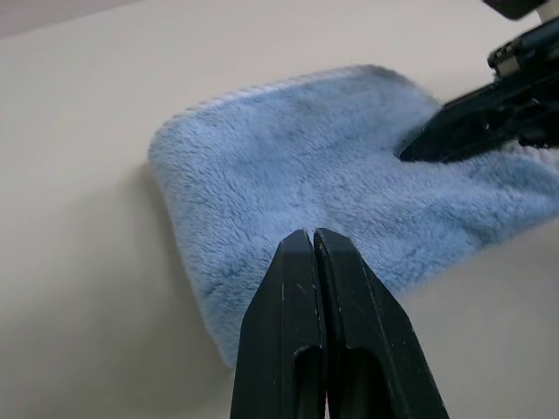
(1) I'm trying to figure out if the towel at x=322, y=201 or the surface at x=142, y=176 is closer to the camera. Which? Answer in a sentence.
Solution: Between the towel at x=322, y=201 and the surface at x=142, y=176, the one that comes first in depth is the towel at x=322, y=201.
(2) Where along the depth axis is the surface at x=556, y=100, counting from the camera? Give it in mm. Answer in a sentence.
Solution: As far as I can tell, the surface at x=556, y=100 is 156 mm from the camera.
(3) Tell me the distance from the camera to the surface at x=193, y=207. Give it in mm. Answer in a sentence.
Solution: Looking through the camera, the surface at x=193, y=207 is about 143 mm away.
(4) distance camera the surface at x=544, y=75
Give it in mm. Answer in a sentence.
Solution: The surface at x=544, y=75 has a depth from the camera of 152 mm.
